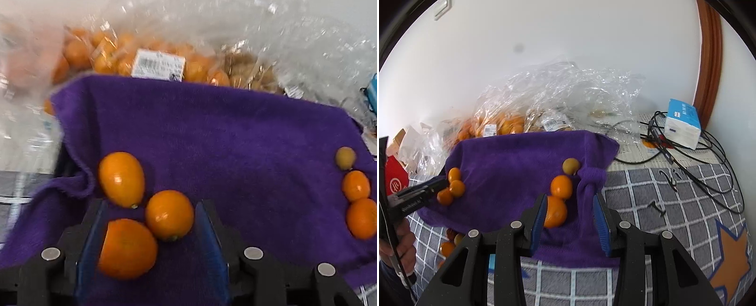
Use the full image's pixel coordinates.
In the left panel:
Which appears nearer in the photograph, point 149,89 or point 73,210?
point 73,210

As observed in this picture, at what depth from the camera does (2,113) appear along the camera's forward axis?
0.178 m

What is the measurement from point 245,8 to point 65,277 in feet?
1.178

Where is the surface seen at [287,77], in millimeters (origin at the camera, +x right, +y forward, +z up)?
(133, 303, 96)

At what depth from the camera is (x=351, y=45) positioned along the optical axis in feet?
1.023

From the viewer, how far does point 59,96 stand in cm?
19.9

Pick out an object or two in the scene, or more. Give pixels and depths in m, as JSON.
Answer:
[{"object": "purple towel", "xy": [222, 135], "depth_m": 0.254}]

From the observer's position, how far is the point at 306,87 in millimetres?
311

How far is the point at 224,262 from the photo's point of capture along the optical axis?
0.076 meters

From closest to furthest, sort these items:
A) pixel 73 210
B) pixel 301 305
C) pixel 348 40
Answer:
pixel 301 305 → pixel 73 210 → pixel 348 40

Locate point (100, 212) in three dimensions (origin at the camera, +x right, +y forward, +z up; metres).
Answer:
(-0.036, 0.098, -0.025)

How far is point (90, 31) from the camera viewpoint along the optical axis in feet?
0.893

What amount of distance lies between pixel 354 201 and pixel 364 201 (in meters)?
0.015

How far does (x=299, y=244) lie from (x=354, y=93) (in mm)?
330

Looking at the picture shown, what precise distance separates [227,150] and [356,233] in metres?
0.159

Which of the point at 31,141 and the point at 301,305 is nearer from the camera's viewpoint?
the point at 301,305

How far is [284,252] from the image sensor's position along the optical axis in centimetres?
18.7

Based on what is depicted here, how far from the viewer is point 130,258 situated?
0.445 feet
